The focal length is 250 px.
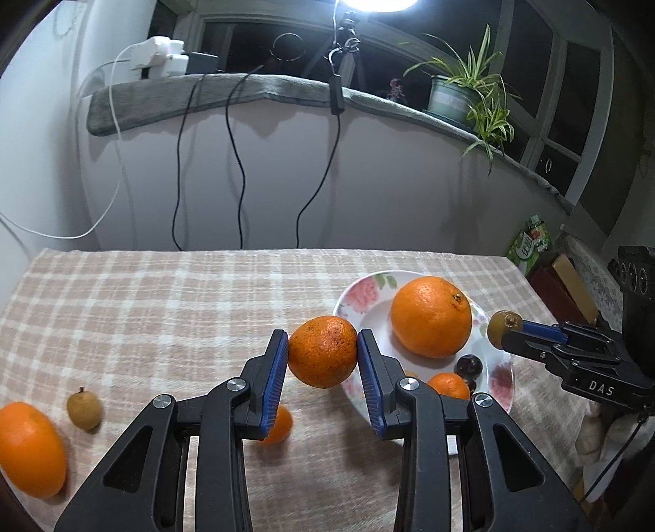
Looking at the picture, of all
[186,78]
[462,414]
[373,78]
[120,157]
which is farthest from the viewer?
[373,78]

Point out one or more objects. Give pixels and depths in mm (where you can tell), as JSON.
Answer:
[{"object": "floral plate", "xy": [360, 293], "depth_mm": 215}, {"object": "small brown fruit", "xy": [84, 409]}, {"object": "tiny mandarin", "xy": [281, 424]}, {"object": "large orange", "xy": [31, 448]}, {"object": "potted plant", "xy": [463, 96], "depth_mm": 386}]

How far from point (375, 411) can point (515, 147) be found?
209.2 cm

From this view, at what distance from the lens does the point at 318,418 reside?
0.153 meters

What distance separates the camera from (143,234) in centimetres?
39.2

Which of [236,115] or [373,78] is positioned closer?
[236,115]

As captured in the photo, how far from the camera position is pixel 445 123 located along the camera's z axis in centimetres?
38.8

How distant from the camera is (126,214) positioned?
0.353 metres

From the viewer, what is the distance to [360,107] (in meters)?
0.342

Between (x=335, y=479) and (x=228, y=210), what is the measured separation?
423mm

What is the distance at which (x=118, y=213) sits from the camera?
1.134 ft

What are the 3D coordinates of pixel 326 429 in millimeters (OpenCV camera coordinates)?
(2, 107, 147)

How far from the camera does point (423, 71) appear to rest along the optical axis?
0.442 m

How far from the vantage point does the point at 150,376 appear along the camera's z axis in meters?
0.141

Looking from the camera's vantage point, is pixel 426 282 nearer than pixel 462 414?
No

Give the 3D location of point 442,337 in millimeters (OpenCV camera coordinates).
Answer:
(90, 49, 171)

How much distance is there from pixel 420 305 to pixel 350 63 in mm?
440

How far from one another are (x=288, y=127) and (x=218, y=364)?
347mm
